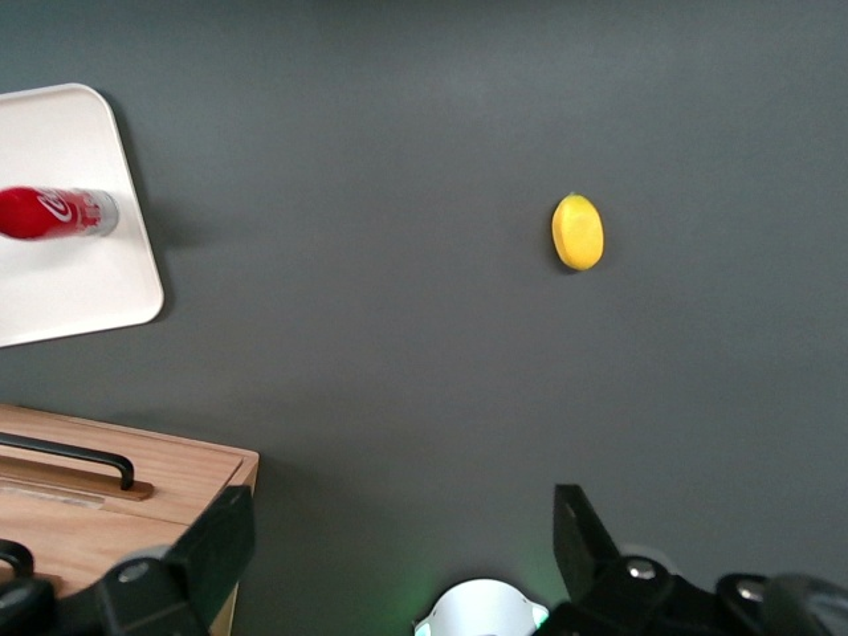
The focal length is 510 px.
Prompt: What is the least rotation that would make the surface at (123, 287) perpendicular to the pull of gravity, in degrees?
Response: 0°.

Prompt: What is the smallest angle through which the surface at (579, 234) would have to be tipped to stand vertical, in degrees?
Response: 88°.

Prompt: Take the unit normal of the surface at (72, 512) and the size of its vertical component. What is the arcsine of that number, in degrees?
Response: 2°.

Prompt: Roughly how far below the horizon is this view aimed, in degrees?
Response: 78°.

